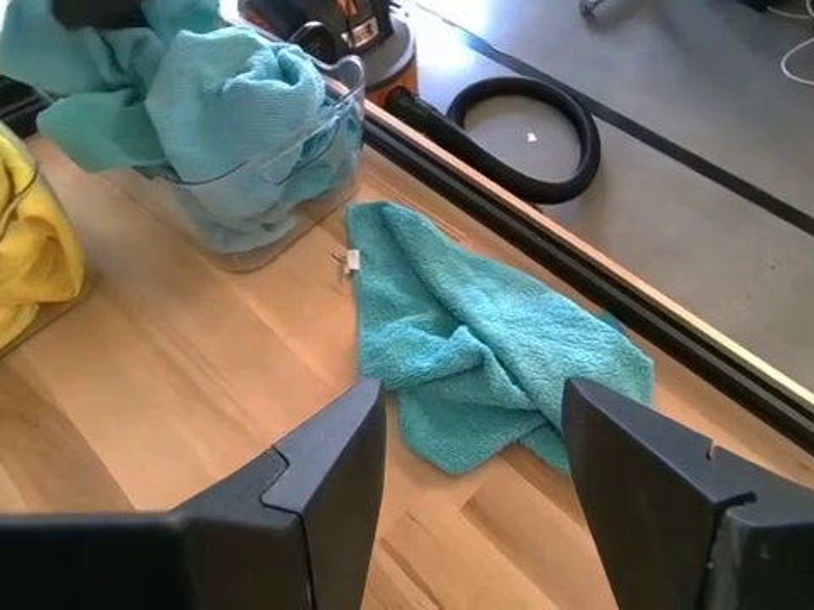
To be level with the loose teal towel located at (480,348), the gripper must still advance 220 millimetres.
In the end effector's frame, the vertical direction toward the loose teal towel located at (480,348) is down.
